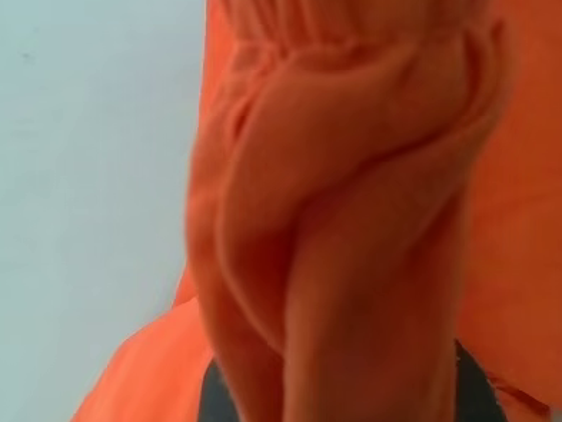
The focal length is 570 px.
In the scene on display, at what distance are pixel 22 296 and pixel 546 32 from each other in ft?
0.76

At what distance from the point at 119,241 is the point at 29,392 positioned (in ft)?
0.25

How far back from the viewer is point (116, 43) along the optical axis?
0.912 ft

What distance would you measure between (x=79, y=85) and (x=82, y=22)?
0.04m

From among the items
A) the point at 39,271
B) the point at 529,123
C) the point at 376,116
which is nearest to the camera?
the point at 376,116

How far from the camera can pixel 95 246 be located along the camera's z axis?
24.5cm

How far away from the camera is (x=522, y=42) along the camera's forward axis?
17.4cm

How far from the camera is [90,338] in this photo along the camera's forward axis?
232mm

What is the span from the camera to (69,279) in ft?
0.80

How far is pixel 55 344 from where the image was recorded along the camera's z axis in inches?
9.31

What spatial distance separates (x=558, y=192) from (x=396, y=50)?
0.407 ft

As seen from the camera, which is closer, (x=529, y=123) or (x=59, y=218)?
(x=529, y=123)

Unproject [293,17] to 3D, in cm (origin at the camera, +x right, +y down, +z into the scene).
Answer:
(0.1, -2.0, 5.9)

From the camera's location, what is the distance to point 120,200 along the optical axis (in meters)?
0.25

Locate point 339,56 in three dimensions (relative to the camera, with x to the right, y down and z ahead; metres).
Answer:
(0.006, -0.016, 0.059)

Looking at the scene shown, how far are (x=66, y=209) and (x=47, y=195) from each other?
0.046 ft

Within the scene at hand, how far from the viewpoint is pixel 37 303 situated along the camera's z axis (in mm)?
245

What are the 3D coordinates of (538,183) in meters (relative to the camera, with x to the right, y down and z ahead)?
(0.074, -0.008, 0.163)

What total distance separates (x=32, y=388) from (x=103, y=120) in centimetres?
12.5

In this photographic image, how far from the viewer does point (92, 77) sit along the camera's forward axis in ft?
0.90

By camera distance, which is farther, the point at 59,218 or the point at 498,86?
the point at 59,218

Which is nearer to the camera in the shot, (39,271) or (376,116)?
(376,116)

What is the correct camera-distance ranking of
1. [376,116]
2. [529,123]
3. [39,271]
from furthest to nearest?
[39,271], [529,123], [376,116]
